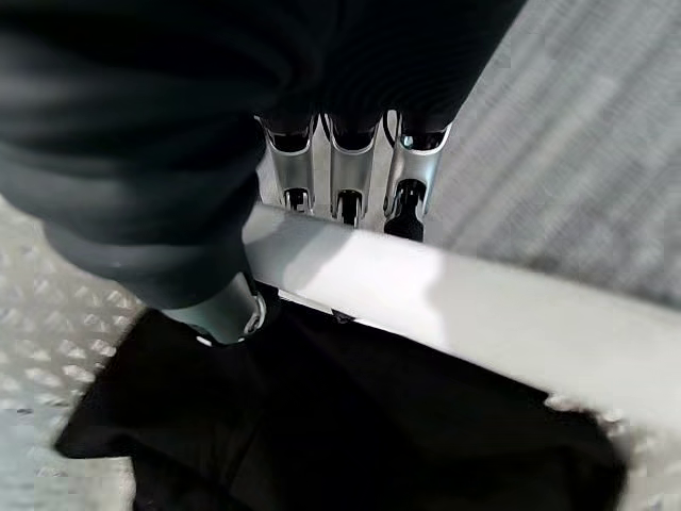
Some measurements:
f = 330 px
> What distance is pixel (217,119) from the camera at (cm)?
About 4.9 centimetres.
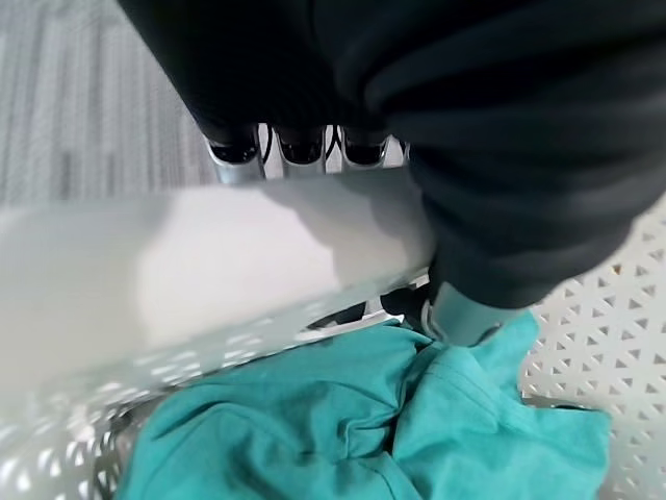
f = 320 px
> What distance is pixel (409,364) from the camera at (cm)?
About 17.5 centimetres.
